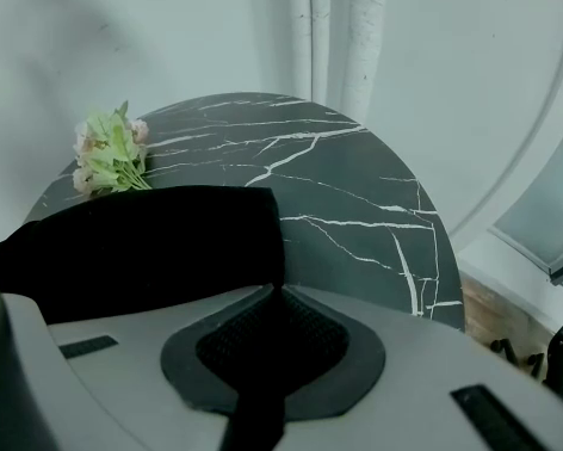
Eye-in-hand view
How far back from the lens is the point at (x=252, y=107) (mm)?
309 millimeters
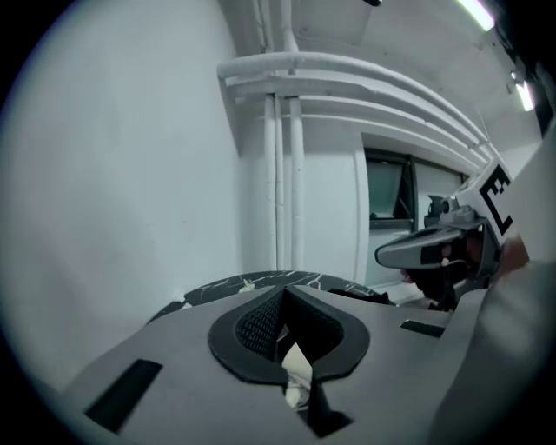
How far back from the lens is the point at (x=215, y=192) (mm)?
721 millimeters
